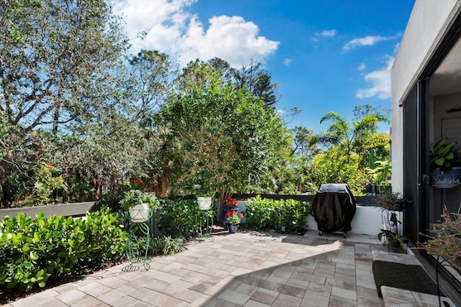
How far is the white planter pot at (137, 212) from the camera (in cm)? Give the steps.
Edges: (128, 213), (149, 213)
Physical size ≈ 29.0 cm
Size in pixels = 149 − 128 = 21 px
Focal length ≈ 230 px
Depth = focal length × physical size / size in pixels = 230 × 29.0 / 21 = 317.6 cm
